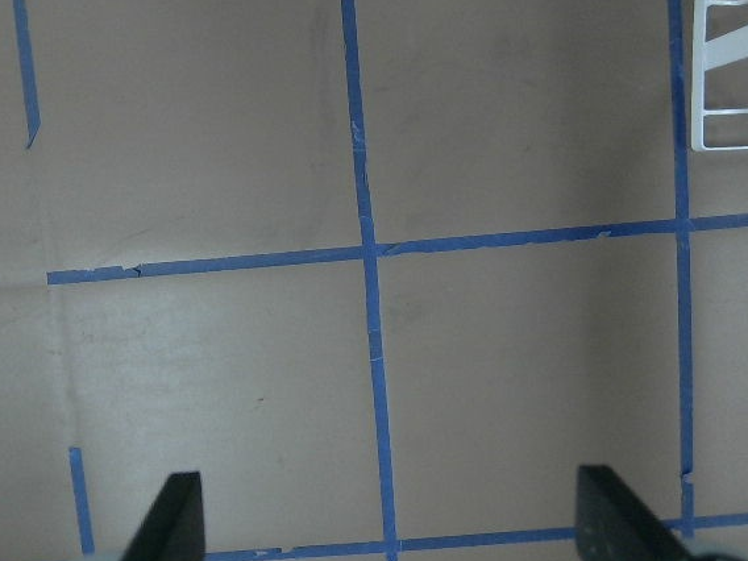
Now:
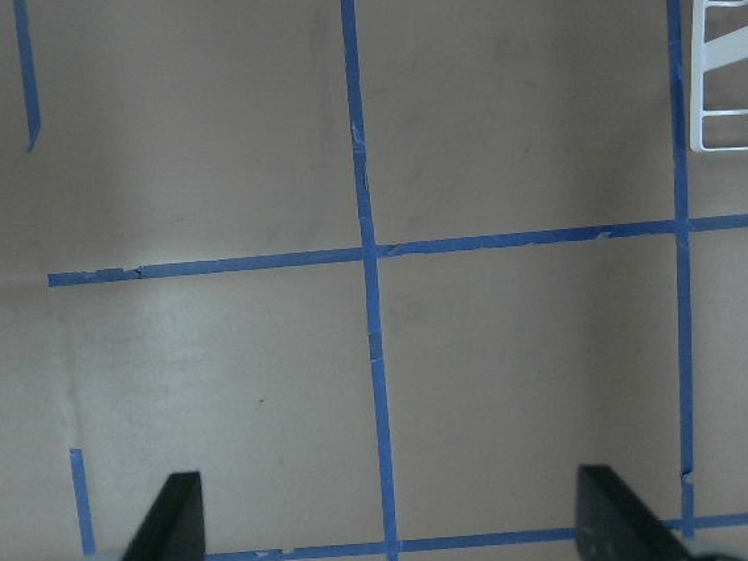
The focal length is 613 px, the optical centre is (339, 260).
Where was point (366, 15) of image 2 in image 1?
[367, 13]
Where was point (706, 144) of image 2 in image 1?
[707, 143]
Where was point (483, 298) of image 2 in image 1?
[484, 297]
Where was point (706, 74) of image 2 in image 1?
[707, 73]
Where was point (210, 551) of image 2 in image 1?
[209, 549]
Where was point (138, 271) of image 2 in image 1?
[138, 270]
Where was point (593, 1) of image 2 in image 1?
[594, 0]
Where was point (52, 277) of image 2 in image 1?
[51, 275]
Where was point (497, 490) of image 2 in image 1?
[496, 490]
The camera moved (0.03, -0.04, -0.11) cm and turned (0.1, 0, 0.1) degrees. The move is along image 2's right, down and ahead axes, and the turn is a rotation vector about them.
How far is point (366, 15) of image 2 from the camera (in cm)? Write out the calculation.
Match in image 1: (367, 13)
Lens distortion: small
With the camera's turn undone = (367, 13) rotated by (-0.1, 0, -0.1) degrees = (367, 14)
Parallax in x = 367 - 366 = 1 px, too small to triangulate
Estimated depth ≈ 45.5 cm
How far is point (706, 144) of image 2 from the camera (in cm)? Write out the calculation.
Match in image 1: (707, 143)
Lens distortion: small
With the camera's turn undone = (707, 143) rotated by (-0.1, 0, -0.1) degrees = (707, 143)
Parallax in x = 707 - 706 = 1 px, too small to triangulate
Estimated depth ≈ 45.8 cm
